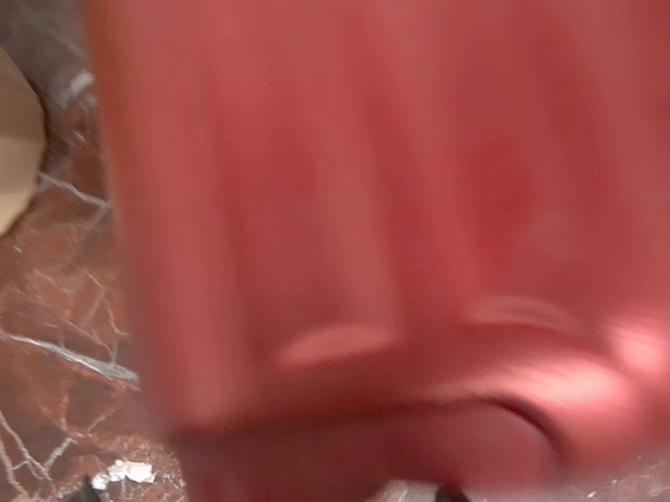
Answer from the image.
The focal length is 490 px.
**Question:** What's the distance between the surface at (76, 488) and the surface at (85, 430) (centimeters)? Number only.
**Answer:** 3.6

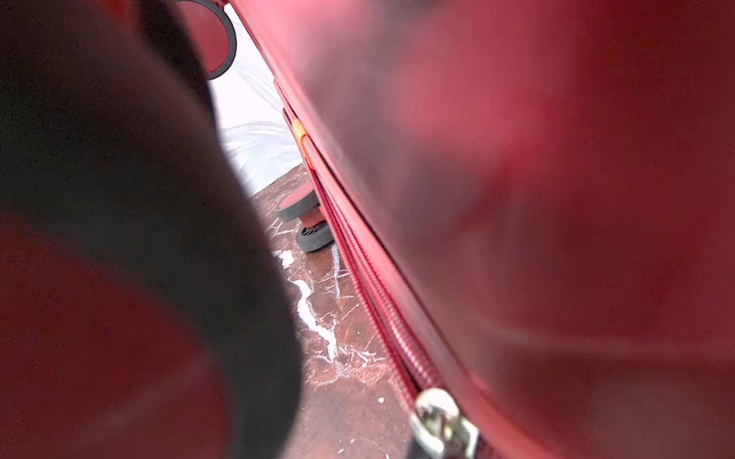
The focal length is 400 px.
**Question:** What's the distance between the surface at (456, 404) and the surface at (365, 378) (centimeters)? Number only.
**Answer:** 18.3

